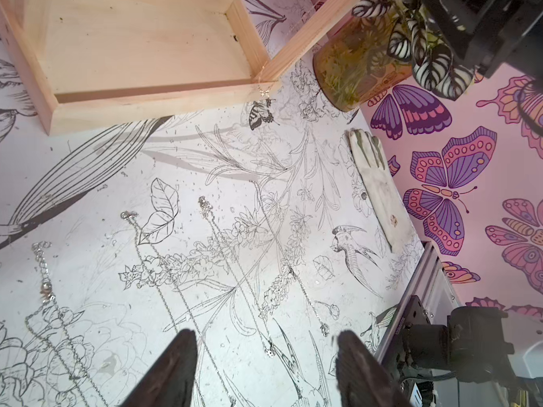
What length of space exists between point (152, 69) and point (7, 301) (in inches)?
9.62

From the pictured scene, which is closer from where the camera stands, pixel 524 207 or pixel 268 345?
pixel 268 345

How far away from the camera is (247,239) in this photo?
0.329 metres

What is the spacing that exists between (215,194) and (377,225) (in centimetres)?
37.3

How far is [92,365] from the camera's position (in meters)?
0.205

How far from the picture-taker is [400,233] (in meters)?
0.602

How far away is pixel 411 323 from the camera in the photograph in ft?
1.625

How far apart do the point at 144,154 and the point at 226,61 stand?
200mm

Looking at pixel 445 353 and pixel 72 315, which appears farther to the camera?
pixel 445 353

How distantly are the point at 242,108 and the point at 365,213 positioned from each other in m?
0.311

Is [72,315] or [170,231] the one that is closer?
[72,315]

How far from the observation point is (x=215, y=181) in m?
0.322

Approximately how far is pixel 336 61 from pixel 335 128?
125 millimetres

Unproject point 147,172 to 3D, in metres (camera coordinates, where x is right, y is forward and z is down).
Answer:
(-0.127, 0.271, -0.030)

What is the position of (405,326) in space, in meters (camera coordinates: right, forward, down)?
(0.238, 0.486, 0.205)

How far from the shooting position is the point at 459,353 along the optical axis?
39.9 cm

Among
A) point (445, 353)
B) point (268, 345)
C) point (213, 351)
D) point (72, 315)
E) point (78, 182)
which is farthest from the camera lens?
point (445, 353)

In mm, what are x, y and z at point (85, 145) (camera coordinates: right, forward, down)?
(-170, 241, -50)

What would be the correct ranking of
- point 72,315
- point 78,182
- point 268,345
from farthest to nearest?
1. point 268,345
2. point 78,182
3. point 72,315

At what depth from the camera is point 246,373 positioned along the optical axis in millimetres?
284

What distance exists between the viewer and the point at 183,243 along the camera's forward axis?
10.85 inches

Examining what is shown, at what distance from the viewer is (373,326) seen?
44.9cm

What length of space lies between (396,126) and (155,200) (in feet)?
2.026
